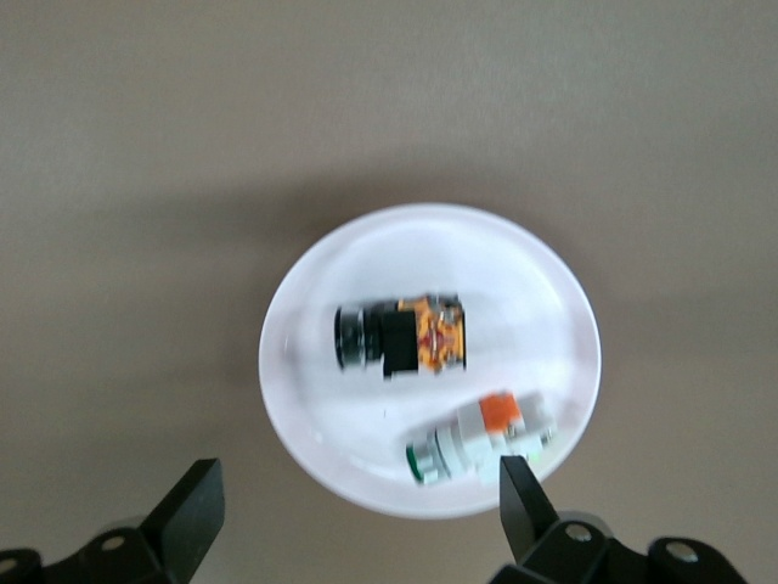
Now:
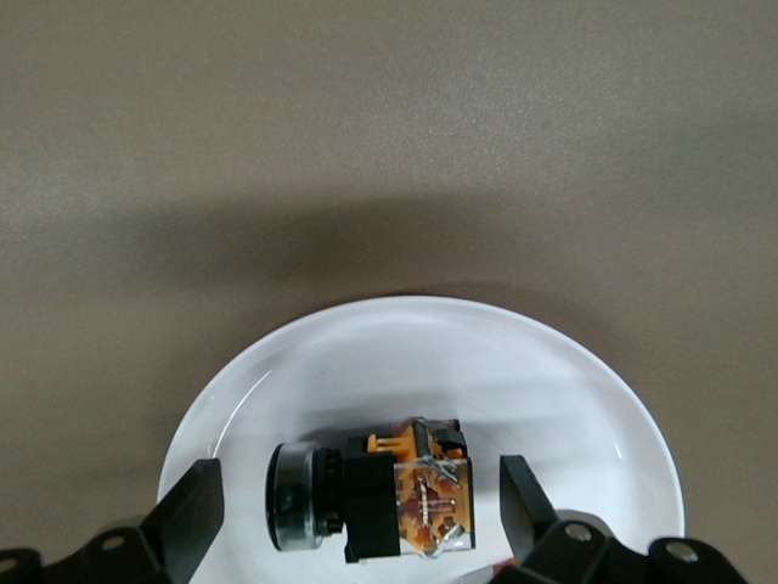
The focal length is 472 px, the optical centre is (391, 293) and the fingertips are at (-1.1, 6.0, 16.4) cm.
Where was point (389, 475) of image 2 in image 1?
[412, 321]
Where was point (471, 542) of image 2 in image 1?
[463, 363]
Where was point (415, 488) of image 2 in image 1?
[428, 329]
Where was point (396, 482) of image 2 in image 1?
[417, 325]
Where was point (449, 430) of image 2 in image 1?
[451, 299]
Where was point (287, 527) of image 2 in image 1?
[348, 353]
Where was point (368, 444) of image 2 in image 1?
[398, 305]
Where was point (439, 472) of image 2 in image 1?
[444, 318]
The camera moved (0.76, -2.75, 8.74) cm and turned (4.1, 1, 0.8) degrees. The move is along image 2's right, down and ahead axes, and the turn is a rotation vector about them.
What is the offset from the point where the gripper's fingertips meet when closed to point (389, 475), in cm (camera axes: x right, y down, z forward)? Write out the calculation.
In image 1: (412, 321)
Lens distortion: small
Without the rotation = (412, 321) rotated by (-4.1, -1, -0.8) degrees = (404, 355)
Parallax in y = 355 - 475 = -120 px
Pixels from centre = 355 - 293 = 62 px
Depth = (focal length · move down - pixels from centre · move ahead) / parallax = (472 · (-2.75) - 62 · 8.74) / (-120) = (-1298 - 541.88) / (-120) = -1839.88 / (-120) = 15.3 cm
Right of the camera = (x - centre x) · depth / focal length = (389 - 391) · 15.3 / 472 = -0.1 cm
Down from the camera = (y - centre y) · depth / focal length = (475 - 293) · 15.3 / 472 = 5.9 cm
Offset = (right, down, depth) - fingertips = (-0.1, 5.9, 15.3) - (-1.1, 6.0, 16.4) = (1.0, -0.1, -1.1) cm
Between the fingers? yes
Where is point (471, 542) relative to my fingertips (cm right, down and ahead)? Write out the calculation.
In image 1: (463, 363)
Lens distortion: small
Without the rotation = (463, 363) rotated by (-4.1, -1, -0.8) degrees = (457, 397)
Parallax in y = 397 - 542 = -145 px
Pixels from centre = 397 - 293 = 104 px
Depth = (focal length · move down - pixels from centre · move ahead) / parallax = (472 · (-2.75) - 104 · 8.74) / (-145) = (-1298 - 908.96) / (-145) = -2206.96 / (-145) = 15.2 cm
Right of the camera = (x - centre x) · depth / focal length = (471 - 391) · 15.2 / 472 = 2.6 cm
Down from the camera = (y - centre y) · depth / focal length = (542 - 293) · 15.2 / 472 = 8.0 cm
Offset = (right, down, depth) - fingertips = (2.6, 8.0, 15.2) - (-1.1, 6.0, 16.4) = (3.7, 2.0, -1.2) cm
Between the fingers? no
